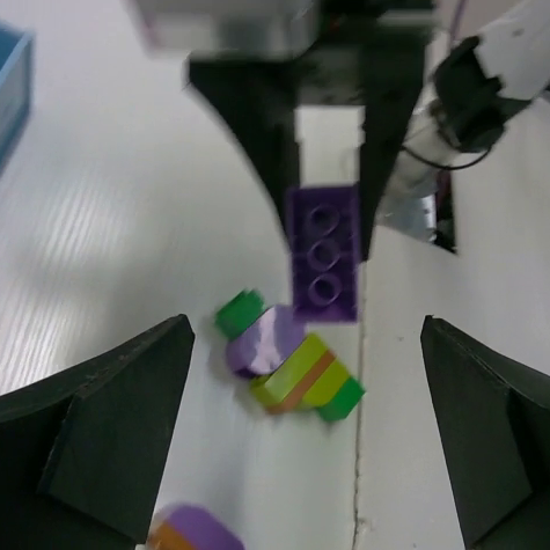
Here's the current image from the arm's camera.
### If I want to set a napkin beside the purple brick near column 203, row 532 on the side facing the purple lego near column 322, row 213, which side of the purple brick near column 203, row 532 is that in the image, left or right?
right

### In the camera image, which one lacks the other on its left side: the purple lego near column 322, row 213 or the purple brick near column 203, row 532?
the purple brick

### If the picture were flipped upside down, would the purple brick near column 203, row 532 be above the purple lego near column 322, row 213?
yes

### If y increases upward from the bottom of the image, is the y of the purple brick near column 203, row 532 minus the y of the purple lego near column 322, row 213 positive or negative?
negative

